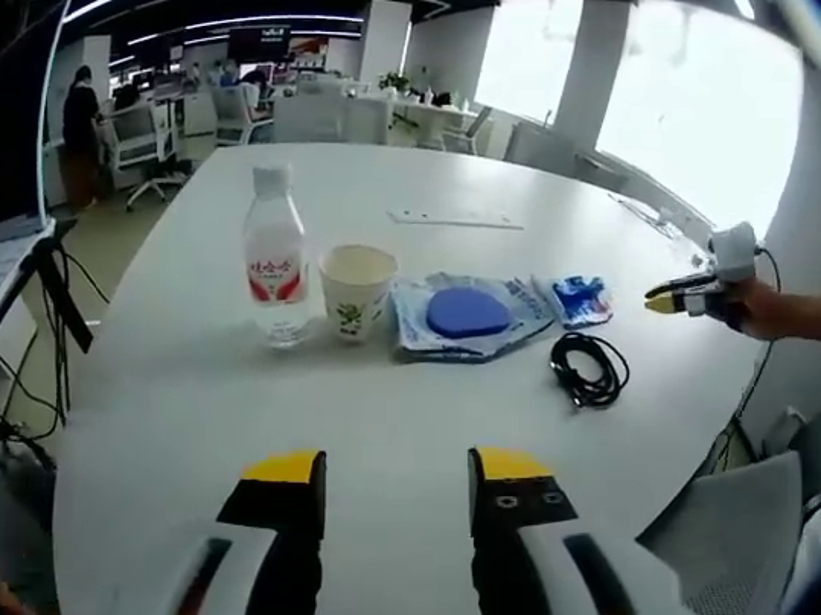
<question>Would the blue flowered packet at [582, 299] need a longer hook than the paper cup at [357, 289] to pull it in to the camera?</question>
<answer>Yes</answer>
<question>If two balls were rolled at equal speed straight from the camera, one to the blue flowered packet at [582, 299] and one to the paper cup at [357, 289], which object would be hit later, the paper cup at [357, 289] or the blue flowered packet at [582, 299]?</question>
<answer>The blue flowered packet</answer>
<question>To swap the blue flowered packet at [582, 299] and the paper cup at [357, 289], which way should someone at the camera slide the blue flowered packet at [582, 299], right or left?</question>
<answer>Left</answer>
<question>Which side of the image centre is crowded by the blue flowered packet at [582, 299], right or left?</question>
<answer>Right</answer>
